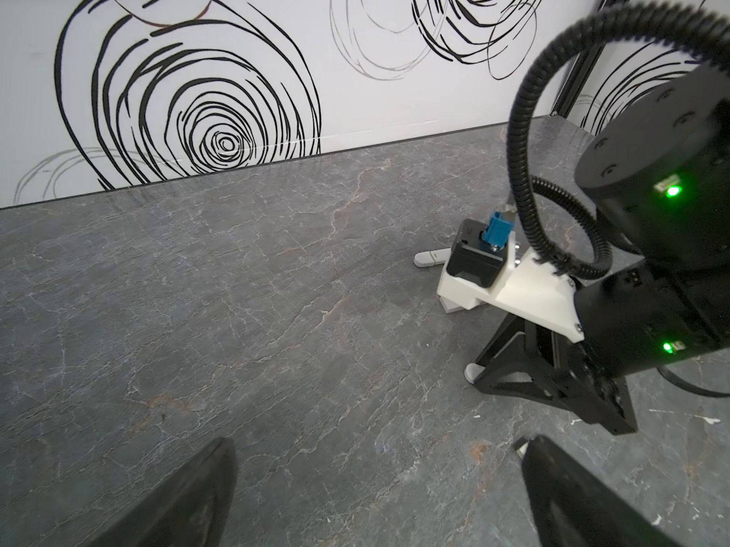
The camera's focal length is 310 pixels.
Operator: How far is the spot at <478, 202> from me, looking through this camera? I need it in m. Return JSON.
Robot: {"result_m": 0.453}
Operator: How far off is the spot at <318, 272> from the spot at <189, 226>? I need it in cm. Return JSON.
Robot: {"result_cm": 16.6}
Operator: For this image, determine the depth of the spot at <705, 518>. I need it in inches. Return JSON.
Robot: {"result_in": 8.7}
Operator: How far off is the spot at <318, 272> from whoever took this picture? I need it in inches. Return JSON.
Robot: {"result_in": 13.5}
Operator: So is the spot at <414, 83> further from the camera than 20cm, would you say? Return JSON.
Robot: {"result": true}
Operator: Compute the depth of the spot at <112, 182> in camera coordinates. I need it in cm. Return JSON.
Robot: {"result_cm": 42.6}
